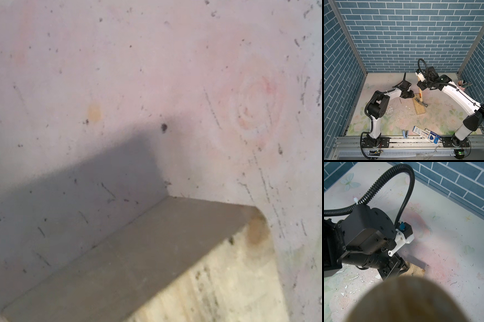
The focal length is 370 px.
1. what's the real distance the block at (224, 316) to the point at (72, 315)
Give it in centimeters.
4.4cm
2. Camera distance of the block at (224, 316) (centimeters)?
11.1cm
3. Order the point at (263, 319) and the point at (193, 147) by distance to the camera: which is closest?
The point at (263, 319)
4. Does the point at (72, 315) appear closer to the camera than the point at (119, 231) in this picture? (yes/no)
Yes
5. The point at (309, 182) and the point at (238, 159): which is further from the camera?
The point at (309, 182)
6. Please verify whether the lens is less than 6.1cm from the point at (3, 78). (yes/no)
No
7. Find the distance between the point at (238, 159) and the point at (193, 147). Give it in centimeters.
2.9cm
